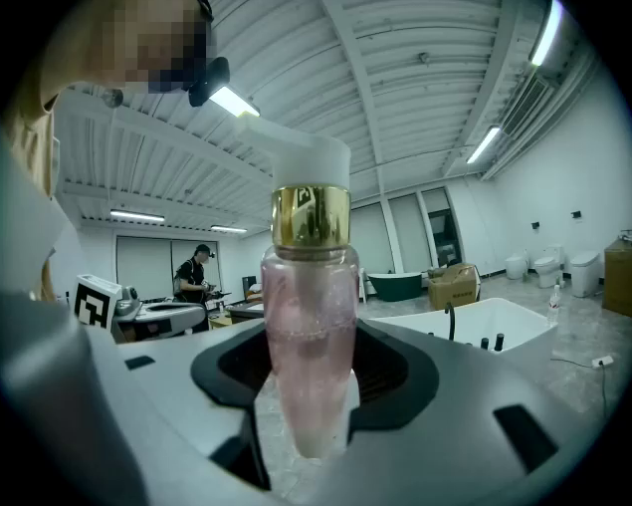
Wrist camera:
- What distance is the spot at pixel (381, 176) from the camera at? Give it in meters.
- 2.789 m.
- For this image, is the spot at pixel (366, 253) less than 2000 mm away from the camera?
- Nope.
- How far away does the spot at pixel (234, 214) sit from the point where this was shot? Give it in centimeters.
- 390.7 cm.
